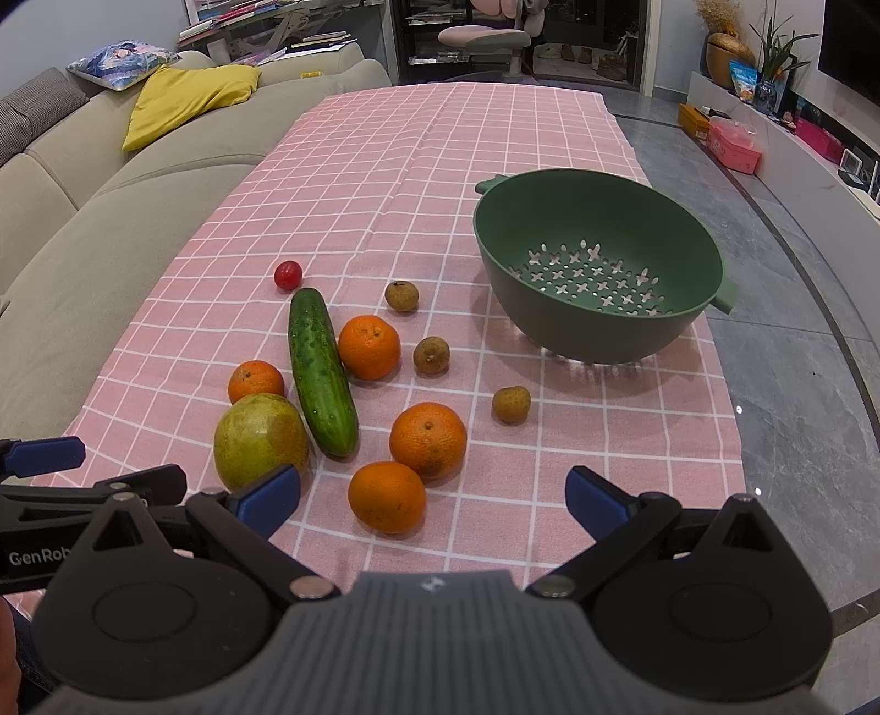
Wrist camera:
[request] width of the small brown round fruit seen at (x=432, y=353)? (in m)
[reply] 0.027 meters
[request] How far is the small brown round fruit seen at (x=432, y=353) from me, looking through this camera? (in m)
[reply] 0.295 meters
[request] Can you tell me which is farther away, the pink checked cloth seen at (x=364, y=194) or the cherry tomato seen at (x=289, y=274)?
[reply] the pink checked cloth
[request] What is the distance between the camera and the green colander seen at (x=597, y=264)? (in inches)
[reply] 14.7 inches
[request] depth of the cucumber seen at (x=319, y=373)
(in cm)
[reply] 27.5 centimeters
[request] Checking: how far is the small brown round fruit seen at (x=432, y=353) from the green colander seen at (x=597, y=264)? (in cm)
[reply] 20.0 centimeters
